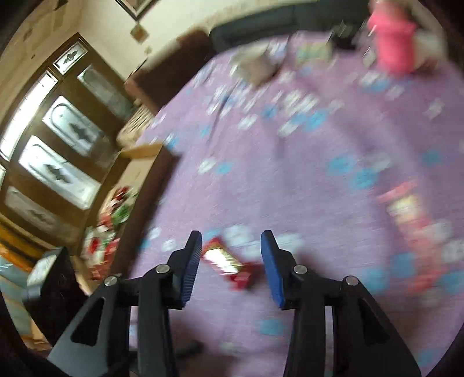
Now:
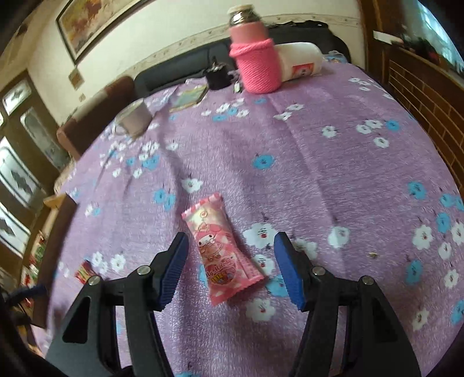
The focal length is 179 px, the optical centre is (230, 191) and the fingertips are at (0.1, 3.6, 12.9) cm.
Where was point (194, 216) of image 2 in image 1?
[400, 203]
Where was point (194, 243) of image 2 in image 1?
[399, 231]
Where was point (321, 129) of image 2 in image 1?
out of view
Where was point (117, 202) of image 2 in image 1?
[264, 161]
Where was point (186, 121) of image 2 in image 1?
[329, 80]
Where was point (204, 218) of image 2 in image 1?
[417, 207]
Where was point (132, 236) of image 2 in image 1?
[307, 212]
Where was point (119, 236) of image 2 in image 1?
[281, 208]
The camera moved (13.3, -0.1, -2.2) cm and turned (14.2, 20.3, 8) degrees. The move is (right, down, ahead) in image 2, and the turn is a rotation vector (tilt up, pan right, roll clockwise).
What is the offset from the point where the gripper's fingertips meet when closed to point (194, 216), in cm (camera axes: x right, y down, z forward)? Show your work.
Match in image 1: (400, 203)
Lens distortion: too large to triangulate
Depth by eye ≈ 15.3 cm
Right of the camera = (x - centre x) · depth / focal length = (194 - 230) · 15.3 / 179 = -3.1 cm
Down from the camera = (y - centre y) · depth / focal length = (216 - 191) · 15.3 / 179 = 2.1 cm
From the fingertips = (right, down, depth) - fingertips = (-3.1, 2.1, 15.3) - (0.1, 3.6, 12.9) = (-3.2, -1.5, 2.4) cm
Between the fingers? no
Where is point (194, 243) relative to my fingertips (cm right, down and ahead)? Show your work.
Match in image 1: (399, 231)
Lens distortion: too large to triangulate
Depth by eye ≈ 14.8 cm
Right of the camera ≈ -3.1 cm
Down from the camera ≈ 4.5 cm
From the fingertips = (right, down, depth) - fingertips = (-3.1, 4.5, 14.8) - (0.1, 3.6, 12.9) = (-3.2, 0.9, 1.9) cm
Between the fingers? no
